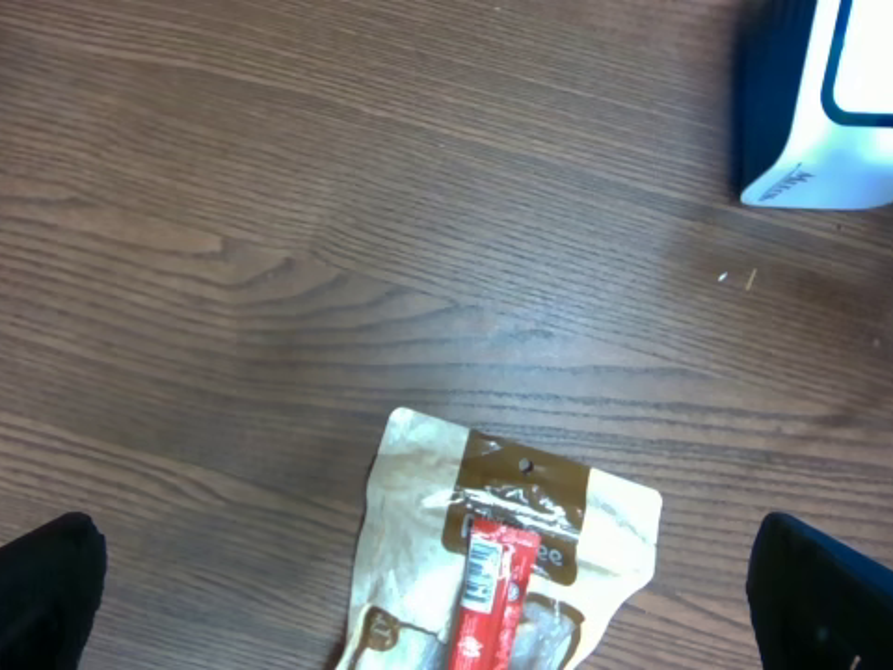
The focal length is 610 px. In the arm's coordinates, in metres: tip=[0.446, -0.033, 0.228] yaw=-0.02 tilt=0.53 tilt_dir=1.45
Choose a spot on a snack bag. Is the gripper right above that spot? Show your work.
Snack bag: pixel (458, 477)
Going straight down, the gripper lands at: (391, 429)
Error right in the image ~ 0.034 m
Error up in the image ~ -0.023 m
Image right, in the arm's axes = (cos(yaw), sin(yaw)) = (cos(-0.02), sin(-0.02)) = (1.000, -0.020)
Image up, in the arm's axes = (-sin(yaw), cos(yaw)) = (0.020, 1.000)
Move = error right * image right + error up * image up = 0.034 * (1.000, -0.020) + (-0.023) * (0.020, 1.000) = (0.034, -0.024) m
Target = tip + move = (0.446, -0.033) + (0.034, -0.024) = (0.480, -0.057) m
Length of the move = sqrt(0.034**2 + (-0.024)**2) = 0.042 m
Lined up (within 0.02 m)? 0.042 >= 0.02, so no
